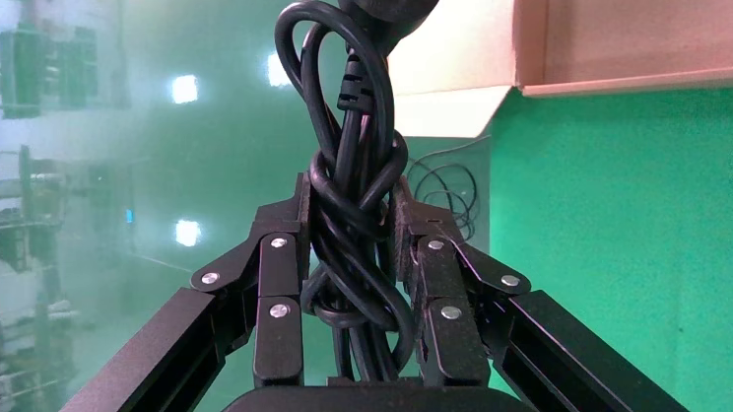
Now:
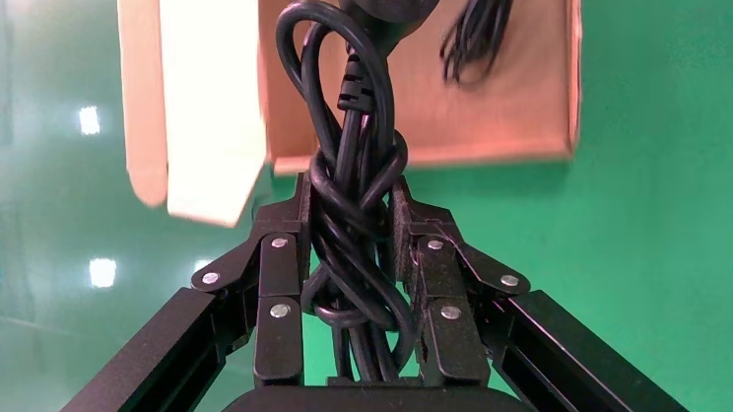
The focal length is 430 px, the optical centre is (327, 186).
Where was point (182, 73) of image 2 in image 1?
hidden
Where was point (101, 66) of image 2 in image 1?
hidden
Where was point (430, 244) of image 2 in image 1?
on the gripper
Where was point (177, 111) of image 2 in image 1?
[397, 52]
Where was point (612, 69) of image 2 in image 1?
out of view
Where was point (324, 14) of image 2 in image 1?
on the gripper
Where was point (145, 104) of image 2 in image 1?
hidden
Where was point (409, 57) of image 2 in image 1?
out of view
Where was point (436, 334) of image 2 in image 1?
on the gripper
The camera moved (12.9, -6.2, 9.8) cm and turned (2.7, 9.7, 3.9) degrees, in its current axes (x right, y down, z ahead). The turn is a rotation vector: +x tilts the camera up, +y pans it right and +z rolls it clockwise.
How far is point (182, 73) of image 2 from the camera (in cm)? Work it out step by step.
Same point in image 1: hidden, so can't triangulate
Estimated depth ~ 40.0 cm
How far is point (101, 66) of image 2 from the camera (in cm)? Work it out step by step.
Same point in image 1: hidden, so can't triangulate
Estimated depth ~ 45.4 cm
